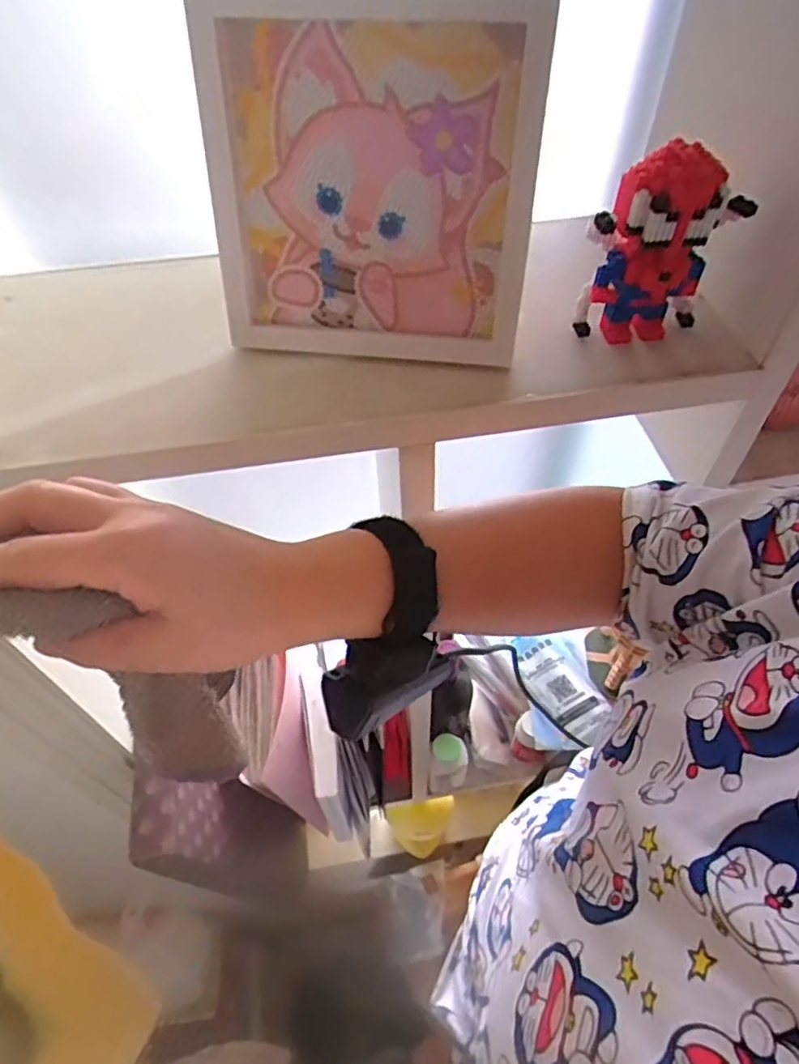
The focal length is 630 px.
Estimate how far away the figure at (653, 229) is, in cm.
36.5
